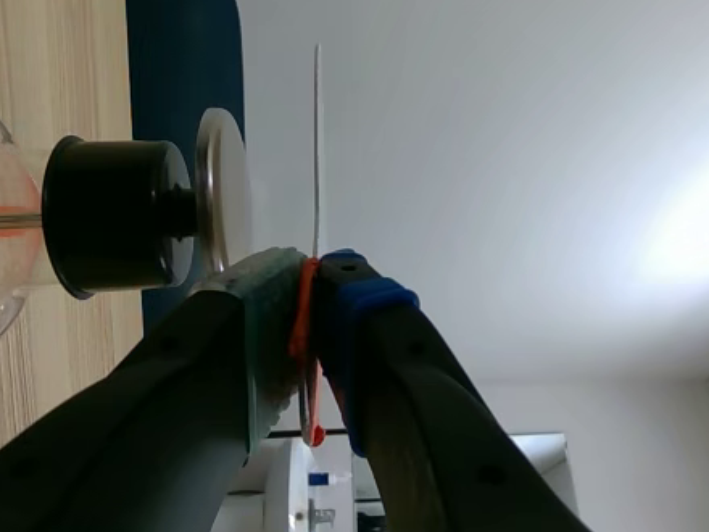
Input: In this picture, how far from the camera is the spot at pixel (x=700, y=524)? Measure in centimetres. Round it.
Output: 241
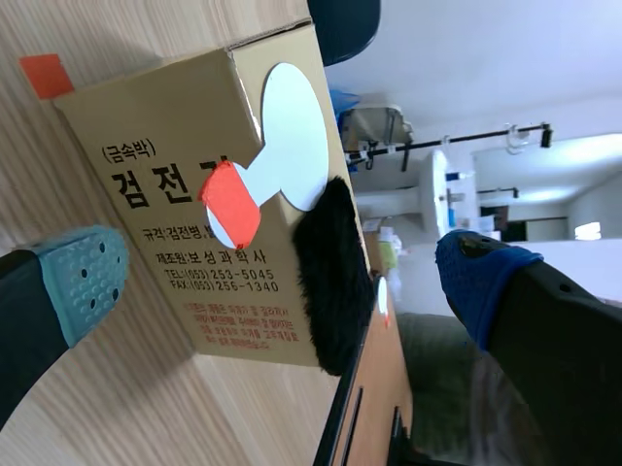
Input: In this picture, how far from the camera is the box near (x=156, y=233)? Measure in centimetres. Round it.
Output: 20
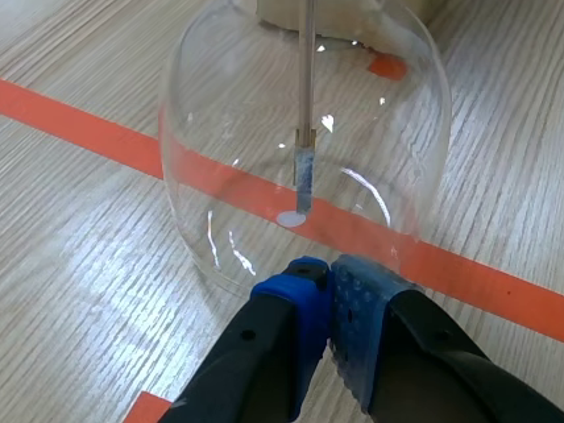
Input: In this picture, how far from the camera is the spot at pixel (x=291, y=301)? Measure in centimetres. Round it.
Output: 12
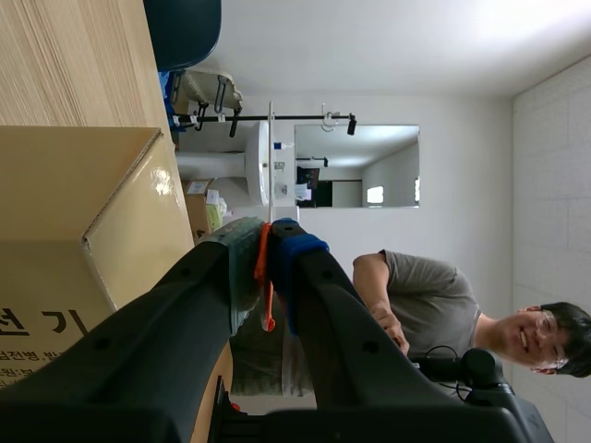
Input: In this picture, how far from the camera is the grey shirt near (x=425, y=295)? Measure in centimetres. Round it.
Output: 103
